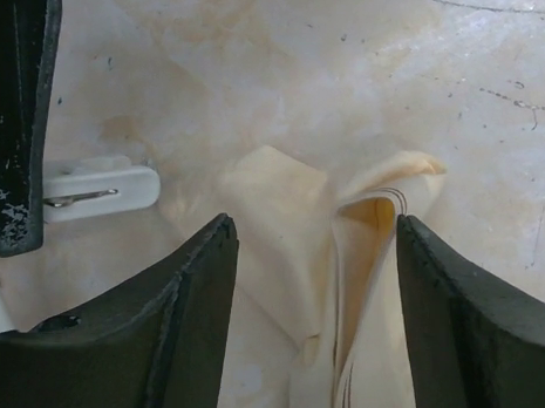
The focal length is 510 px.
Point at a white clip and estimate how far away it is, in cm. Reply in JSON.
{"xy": [95, 187], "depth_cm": 16.3}
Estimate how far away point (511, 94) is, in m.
0.210
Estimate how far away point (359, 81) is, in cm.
22.5
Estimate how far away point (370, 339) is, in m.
0.190
